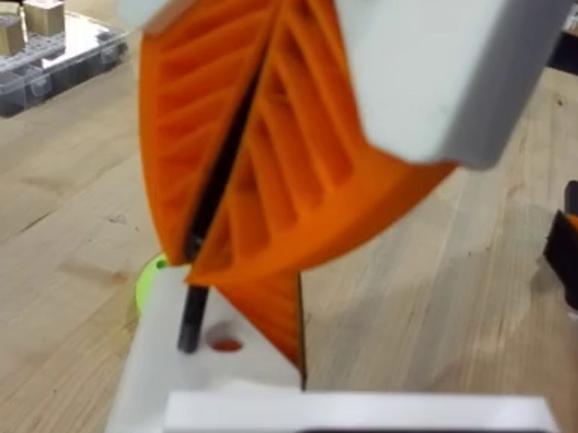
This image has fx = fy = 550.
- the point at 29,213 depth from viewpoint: 43.2 centimetres
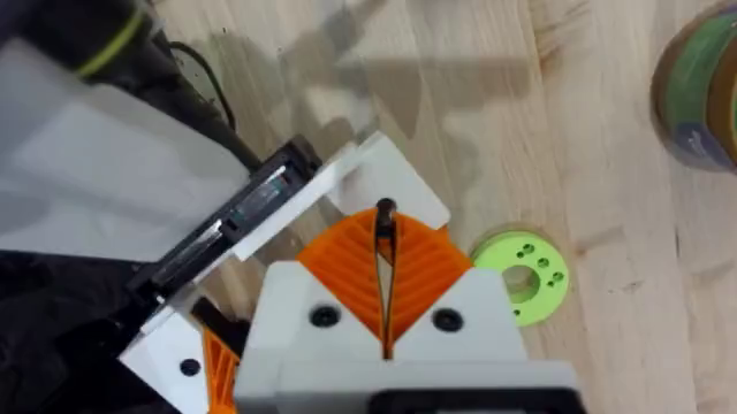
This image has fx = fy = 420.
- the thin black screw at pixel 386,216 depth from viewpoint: 18.4 centimetres
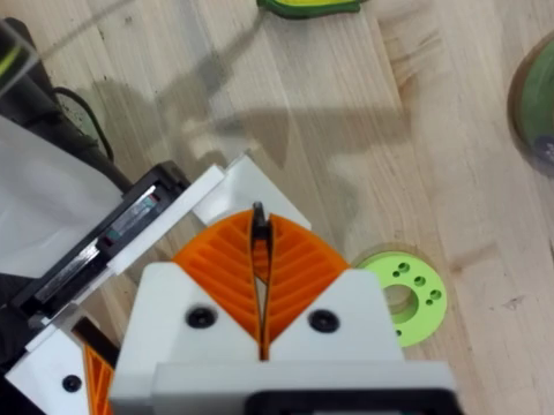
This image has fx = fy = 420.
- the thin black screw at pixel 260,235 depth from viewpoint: 18.2 centimetres
